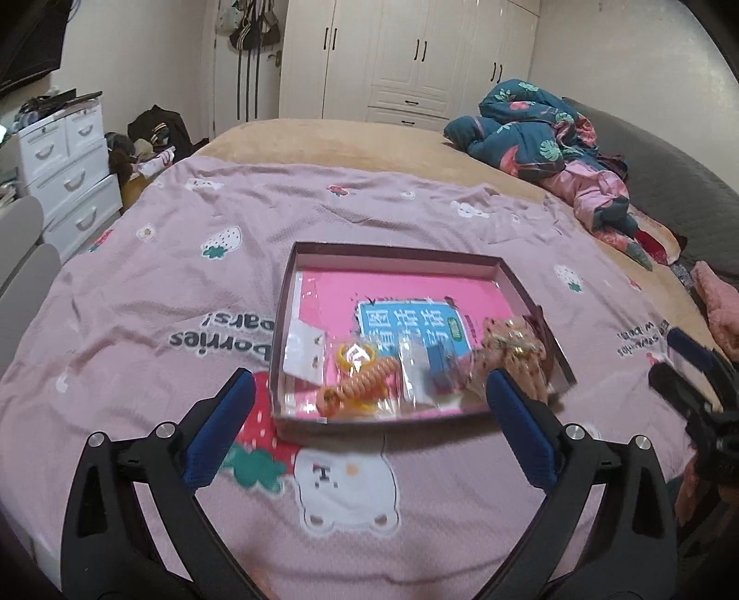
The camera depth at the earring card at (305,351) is 254 mm.
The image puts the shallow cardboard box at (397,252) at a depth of 371 mm.
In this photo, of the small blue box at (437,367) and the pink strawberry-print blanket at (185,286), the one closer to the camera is the small blue box.
